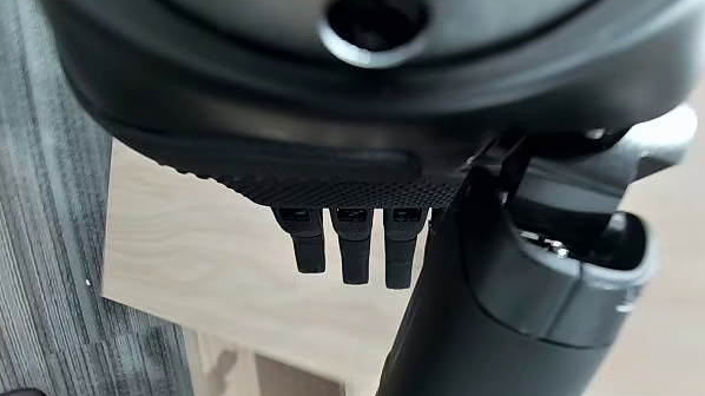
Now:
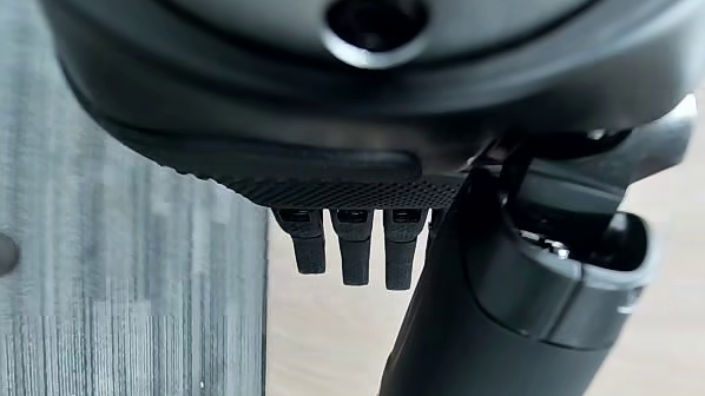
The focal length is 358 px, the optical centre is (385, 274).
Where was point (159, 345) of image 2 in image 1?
[26, 258]
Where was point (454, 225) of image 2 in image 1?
on the gripper
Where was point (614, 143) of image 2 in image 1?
on the gripper
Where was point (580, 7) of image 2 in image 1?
on the gripper
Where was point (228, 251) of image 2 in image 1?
[91, 145]
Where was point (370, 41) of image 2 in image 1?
on the gripper
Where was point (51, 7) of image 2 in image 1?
on the gripper
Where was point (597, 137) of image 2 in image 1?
on the gripper
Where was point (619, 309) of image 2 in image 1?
on the gripper
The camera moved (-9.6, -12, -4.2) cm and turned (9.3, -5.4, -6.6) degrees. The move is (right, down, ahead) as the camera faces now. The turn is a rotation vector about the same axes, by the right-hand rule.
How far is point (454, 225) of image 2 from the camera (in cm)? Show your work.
Same point in image 1: it moves with the camera, so can't triangulate
Depth: about 6.1 cm
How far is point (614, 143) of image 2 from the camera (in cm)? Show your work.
Same point in image 1: it moves with the camera, so can't triangulate
Depth: about 5.3 cm
